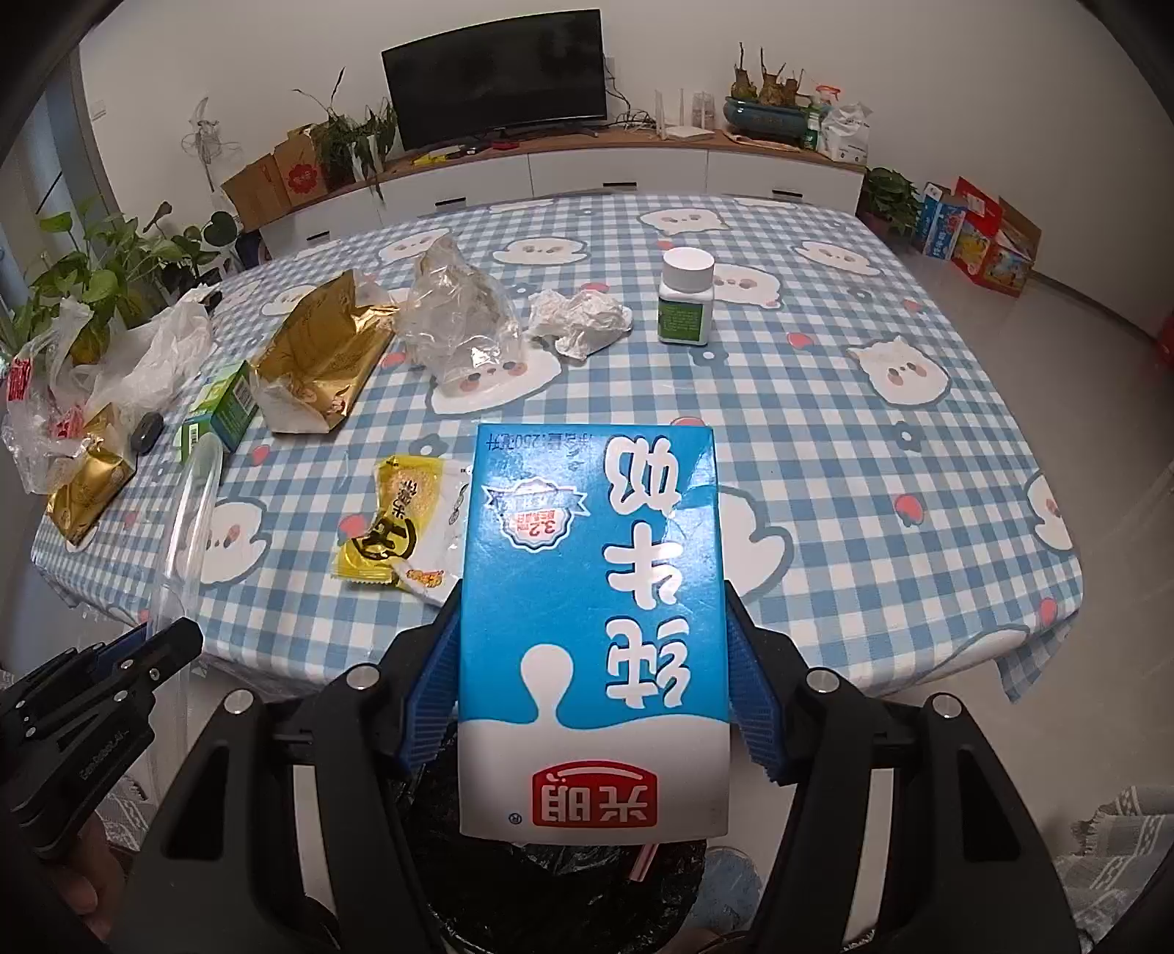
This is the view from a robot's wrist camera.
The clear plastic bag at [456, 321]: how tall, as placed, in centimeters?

About 8.1 cm.

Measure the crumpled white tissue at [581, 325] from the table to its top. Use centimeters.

About 3.3 cm.

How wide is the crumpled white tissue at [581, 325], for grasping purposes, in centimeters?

About 8.0 cm.

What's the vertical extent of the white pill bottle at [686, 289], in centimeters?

About 6.8 cm.

